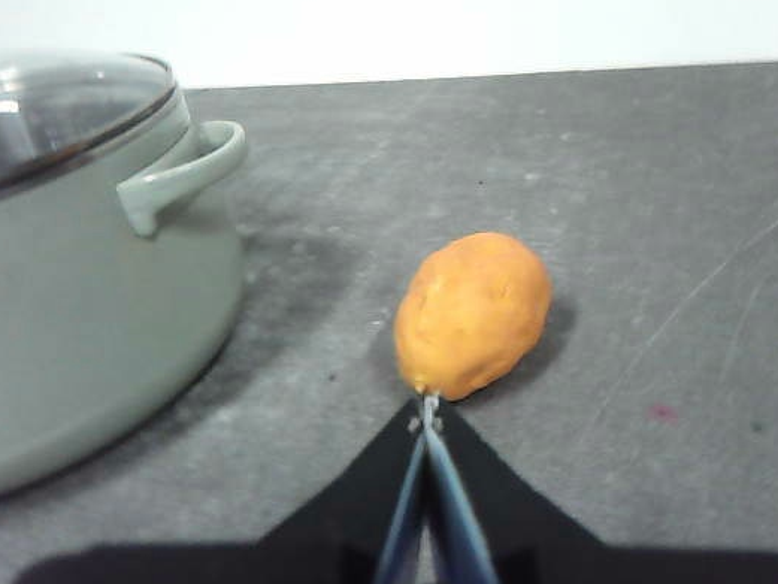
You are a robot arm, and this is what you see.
the pot near <73, 289> forward separation from the gripper tips along the gripper's pointing direction - 0.132 m
lens-to-potato near <474, 311> distance - 0.287 m
the pot near <73, 289> horizontal offset from tool tip - left by 0.138 m
